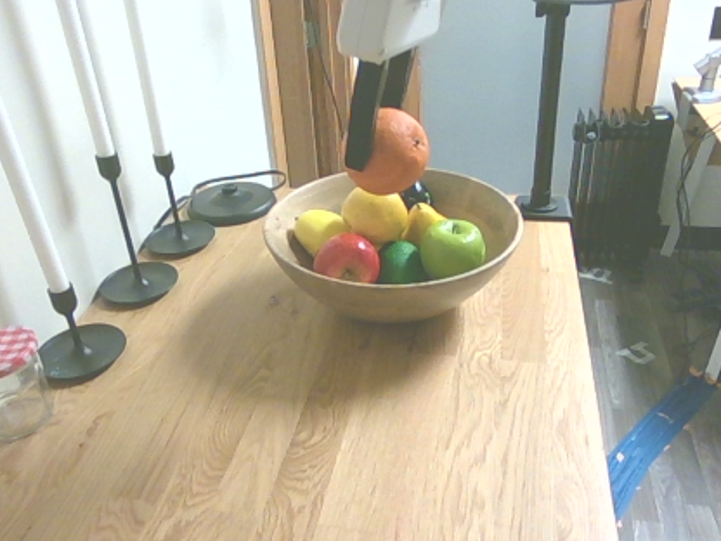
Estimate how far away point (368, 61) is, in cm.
53.4
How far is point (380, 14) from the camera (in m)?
0.474
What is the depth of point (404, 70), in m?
0.612
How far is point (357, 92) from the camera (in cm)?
55.4
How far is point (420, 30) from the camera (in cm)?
57.9
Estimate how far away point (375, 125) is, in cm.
56.4
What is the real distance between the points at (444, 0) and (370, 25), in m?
0.186
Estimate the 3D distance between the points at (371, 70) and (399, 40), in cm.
3.2
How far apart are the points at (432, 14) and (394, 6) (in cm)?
13.9
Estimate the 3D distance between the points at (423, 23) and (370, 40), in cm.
12.2
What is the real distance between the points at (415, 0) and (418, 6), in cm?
1.6
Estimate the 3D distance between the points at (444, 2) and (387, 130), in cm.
12.9
